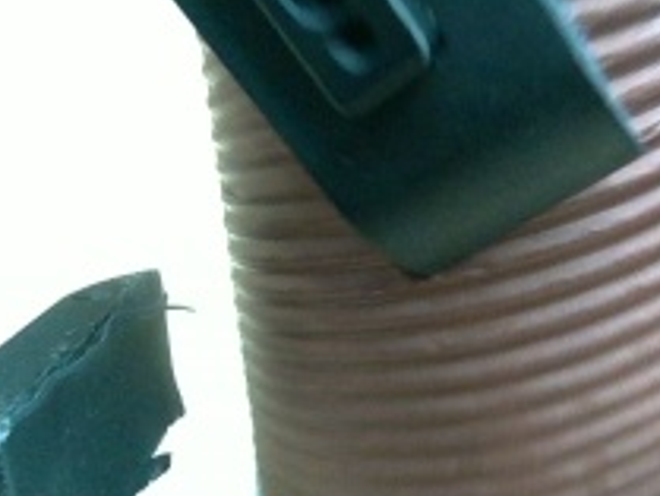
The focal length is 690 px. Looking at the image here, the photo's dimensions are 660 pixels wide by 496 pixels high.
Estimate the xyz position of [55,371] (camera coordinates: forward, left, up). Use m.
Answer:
(0.078, 0.029, -0.013)

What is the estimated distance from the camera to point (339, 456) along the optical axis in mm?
72

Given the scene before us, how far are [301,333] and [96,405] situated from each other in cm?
3.2

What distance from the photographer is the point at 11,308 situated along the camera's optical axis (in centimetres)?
18.6

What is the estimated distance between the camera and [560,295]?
2.59 inches

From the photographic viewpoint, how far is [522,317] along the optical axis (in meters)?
0.067

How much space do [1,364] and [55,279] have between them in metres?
0.125

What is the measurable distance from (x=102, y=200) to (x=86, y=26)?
13.2 centimetres

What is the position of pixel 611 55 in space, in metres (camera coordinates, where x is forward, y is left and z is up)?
(0.063, -0.027, 0.019)

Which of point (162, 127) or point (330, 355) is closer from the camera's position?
point (330, 355)

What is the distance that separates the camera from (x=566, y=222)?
61 mm

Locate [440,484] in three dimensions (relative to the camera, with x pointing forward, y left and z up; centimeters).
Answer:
(7.7, -1.3, -2.7)

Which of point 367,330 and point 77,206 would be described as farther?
point 77,206

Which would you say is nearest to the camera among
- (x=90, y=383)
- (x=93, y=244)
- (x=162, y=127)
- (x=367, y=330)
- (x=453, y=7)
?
(x=453, y=7)

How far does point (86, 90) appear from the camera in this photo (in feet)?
0.939

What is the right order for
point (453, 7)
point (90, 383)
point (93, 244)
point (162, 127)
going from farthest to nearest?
point (162, 127)
point (93, 244)
point (90, 383)
point (453, 7)

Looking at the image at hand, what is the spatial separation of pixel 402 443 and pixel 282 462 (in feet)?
0.057

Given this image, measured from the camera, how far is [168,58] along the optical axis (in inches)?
13.21

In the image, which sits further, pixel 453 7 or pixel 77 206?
pixel 77 206

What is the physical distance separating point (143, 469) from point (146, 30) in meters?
0.295

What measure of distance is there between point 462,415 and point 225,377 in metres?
0.129

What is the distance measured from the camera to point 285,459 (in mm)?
78

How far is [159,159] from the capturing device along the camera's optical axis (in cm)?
26.6
